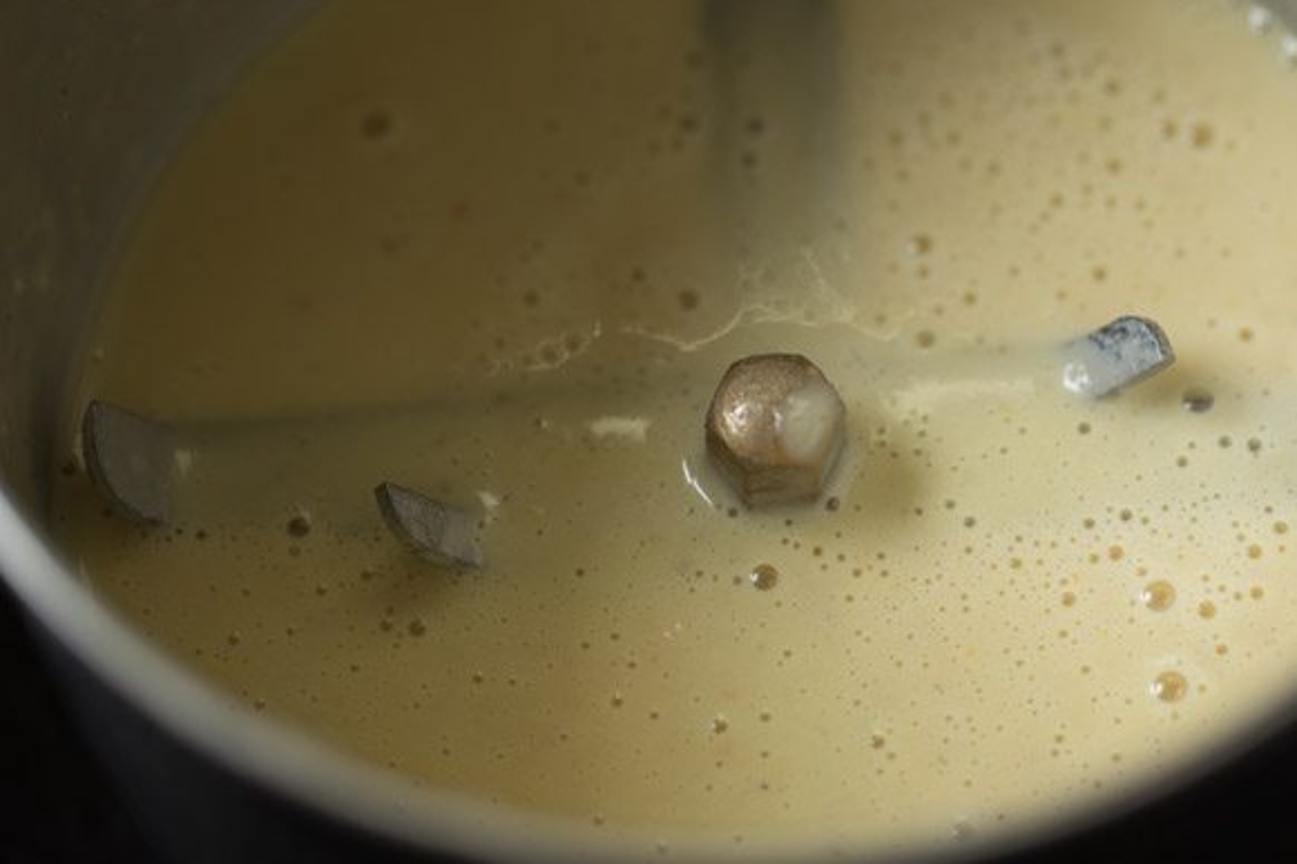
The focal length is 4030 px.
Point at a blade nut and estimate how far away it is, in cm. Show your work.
Location: (775, 429)
Edges: (771, 356), (780, 501)
Span in the image = √((780 - 771)² + (501 - 356)²) = 145 px
Real span ≈ 1.1 cm
Depth = focal length × real span / span in the image = 4030 × 1.1 / 145 = 30.6 cm
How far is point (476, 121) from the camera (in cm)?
33.2
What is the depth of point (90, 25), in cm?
31.2
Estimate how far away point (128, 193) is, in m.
0.327
